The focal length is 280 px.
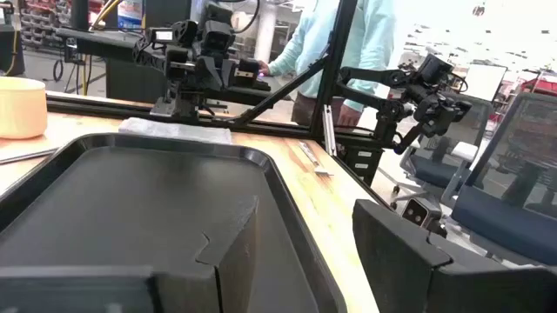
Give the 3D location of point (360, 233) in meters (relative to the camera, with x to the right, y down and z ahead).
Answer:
(0.027, 0.025, 0.096)

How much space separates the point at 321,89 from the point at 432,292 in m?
0.741

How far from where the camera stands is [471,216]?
4.592 feet

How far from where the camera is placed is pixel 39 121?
1.506 feet

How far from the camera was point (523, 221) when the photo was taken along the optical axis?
49.86 inches

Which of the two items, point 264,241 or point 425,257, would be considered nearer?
point 425,257

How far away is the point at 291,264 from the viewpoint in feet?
0.974

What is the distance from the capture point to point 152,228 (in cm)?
30.8

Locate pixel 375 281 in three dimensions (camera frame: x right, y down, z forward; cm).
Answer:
(2.9, 3.7, 8.6)

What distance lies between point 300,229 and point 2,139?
1.574 feet

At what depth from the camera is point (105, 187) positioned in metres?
0.355

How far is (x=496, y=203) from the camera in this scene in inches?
53.47

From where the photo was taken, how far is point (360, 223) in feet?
0.315

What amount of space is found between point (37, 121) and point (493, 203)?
1726mm

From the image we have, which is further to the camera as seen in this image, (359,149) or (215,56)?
(359,149)

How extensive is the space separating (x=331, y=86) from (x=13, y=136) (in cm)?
66.0

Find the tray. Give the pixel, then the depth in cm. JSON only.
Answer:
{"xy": [130, 200], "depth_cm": 34.3}

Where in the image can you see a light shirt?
(351, 45)

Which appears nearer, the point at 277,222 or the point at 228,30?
the point at 277,222
